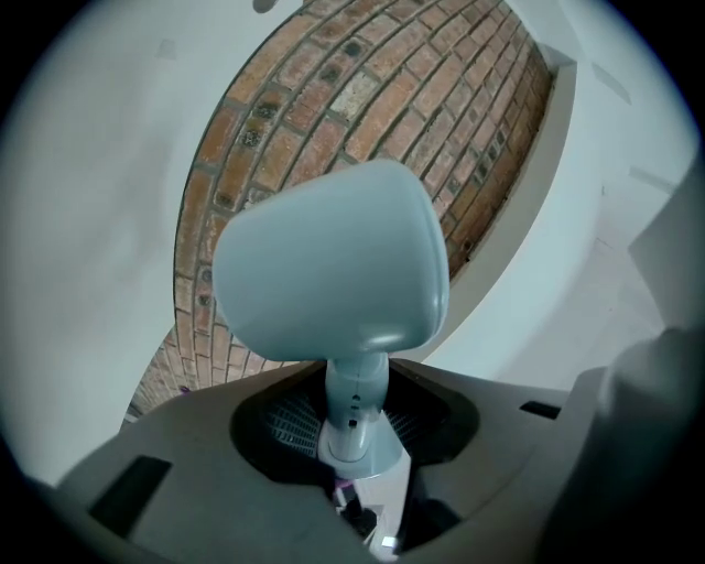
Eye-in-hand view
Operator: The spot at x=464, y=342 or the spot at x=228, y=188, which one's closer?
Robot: the spot at x=228, y=188
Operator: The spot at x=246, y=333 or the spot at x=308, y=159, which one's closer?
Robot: the spot at x=246, y=333
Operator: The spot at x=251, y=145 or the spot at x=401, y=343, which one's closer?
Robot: the spot at x=401, y=343
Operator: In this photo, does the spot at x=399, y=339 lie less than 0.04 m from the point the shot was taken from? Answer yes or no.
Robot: no
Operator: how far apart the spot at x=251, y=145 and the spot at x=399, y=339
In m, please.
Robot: 0.349 m
